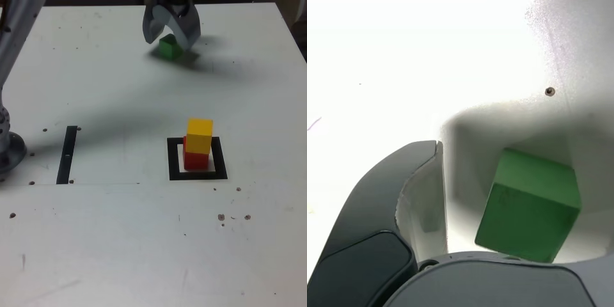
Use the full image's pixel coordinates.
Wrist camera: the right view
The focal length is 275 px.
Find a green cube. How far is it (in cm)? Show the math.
Position in the image: (530, 206)
Endpoints: (489, 195), (574, 221)
Size in the image = sqrt((574 - 489)**2 + (221 - 195)**2) = 89 px
Physical size ~ 3.9 cm
Depth = focal length * physical size / size in the image = 275 * 3.9 / 89 = 12.1 cm
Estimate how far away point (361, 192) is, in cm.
8.9
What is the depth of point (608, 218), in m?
0.16
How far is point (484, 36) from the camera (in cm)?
13.4
